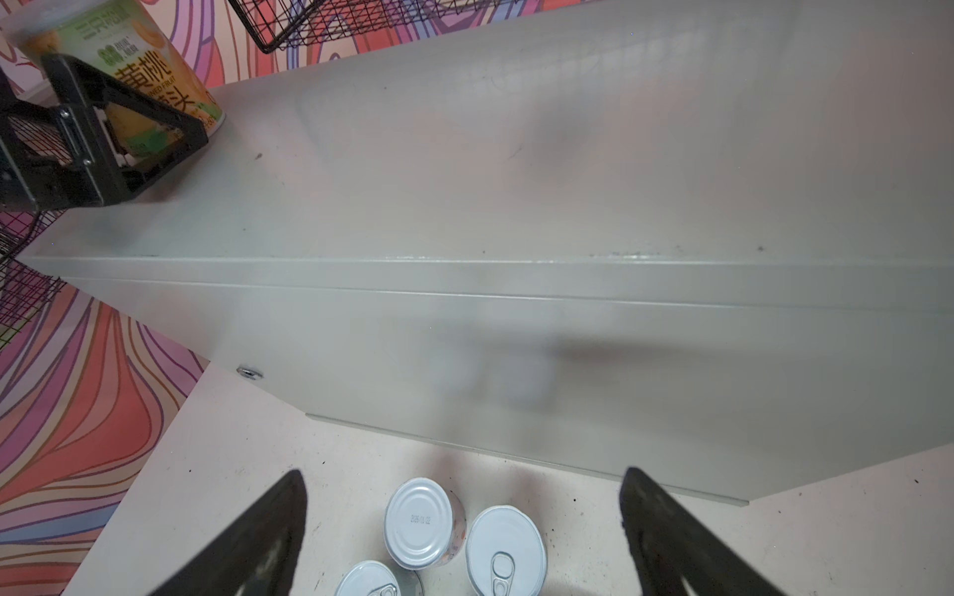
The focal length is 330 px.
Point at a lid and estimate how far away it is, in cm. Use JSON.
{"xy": [505, 543], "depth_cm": 31.4}
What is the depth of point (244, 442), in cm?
51.5
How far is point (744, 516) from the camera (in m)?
0.326
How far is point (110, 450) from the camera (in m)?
0.555
